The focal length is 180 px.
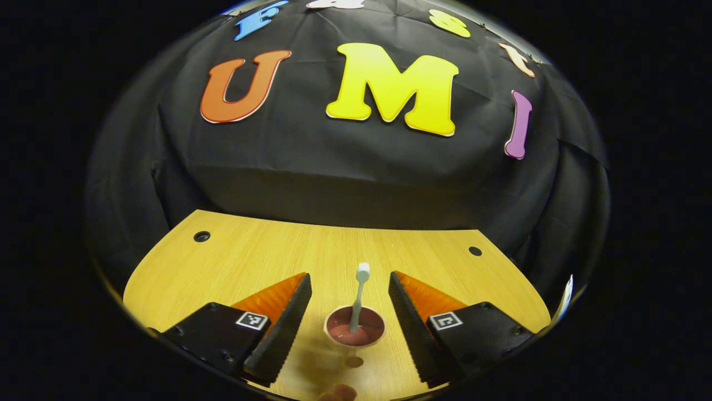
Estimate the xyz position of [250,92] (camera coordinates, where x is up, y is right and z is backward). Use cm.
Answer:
(33.6, -27.6, -32.0)

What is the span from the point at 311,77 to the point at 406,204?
1.529 ft

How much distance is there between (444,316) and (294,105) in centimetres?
48.5

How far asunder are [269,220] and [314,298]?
0.995 ft

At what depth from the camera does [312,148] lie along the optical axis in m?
0.400

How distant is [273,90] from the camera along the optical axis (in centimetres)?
33.0

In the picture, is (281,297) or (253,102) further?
(253,102)

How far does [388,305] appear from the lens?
26.7 centimetres

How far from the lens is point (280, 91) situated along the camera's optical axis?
33.4cm

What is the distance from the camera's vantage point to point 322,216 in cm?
48.4

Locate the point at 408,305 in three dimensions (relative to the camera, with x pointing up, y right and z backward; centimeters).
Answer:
(-7.3, 3.4, -9.2)

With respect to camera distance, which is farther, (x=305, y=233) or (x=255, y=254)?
(x=305, y=233)

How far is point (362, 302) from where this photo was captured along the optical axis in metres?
0.272

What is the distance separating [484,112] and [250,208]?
2.525ft

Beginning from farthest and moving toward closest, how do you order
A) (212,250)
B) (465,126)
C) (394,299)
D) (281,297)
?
(465,126) > (212,250) > (394,299) > (281,297)

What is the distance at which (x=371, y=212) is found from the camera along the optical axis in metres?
0.488

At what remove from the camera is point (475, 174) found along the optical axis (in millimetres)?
451
